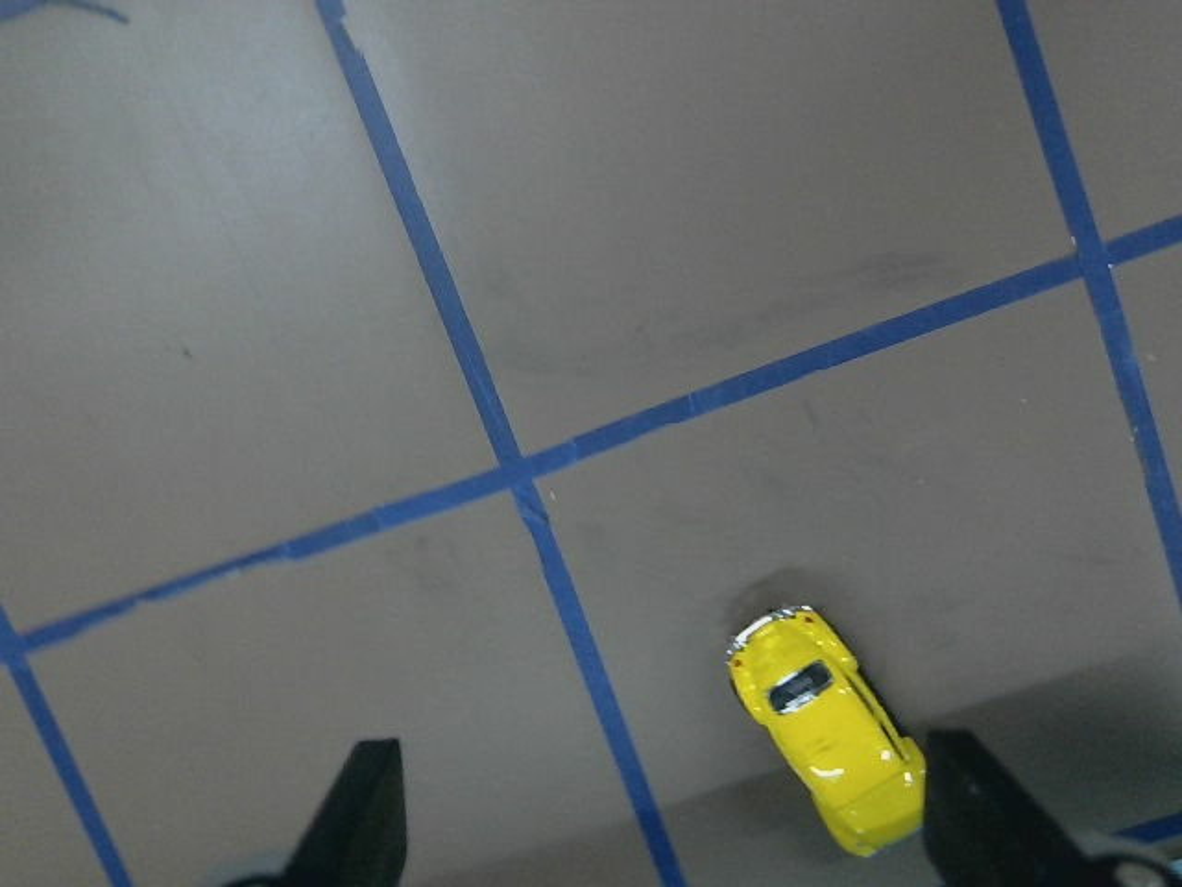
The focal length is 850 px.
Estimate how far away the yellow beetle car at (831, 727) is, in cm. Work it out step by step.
Actual size ≈ 10.3 cm
Edge pixels: (757, 619), (906, 835)
Apparent size = √((906 - 757)² + (835 - 619)²) = 262 px
Depth = focal length · actual size / apparent size = 850 · 10.3 / 262 = 33.4 cm
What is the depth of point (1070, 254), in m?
0.329
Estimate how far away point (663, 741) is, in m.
0.369
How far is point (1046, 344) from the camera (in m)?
0.335
